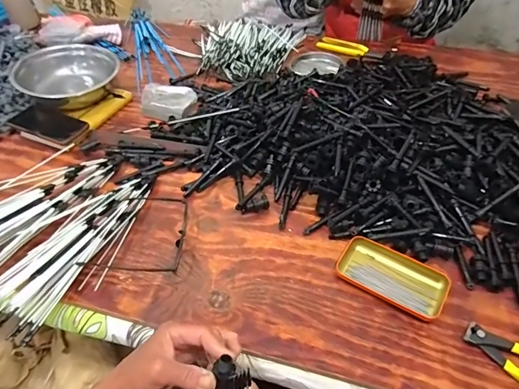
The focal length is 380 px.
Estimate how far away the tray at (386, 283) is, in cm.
52.8
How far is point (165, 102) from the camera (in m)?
0.785
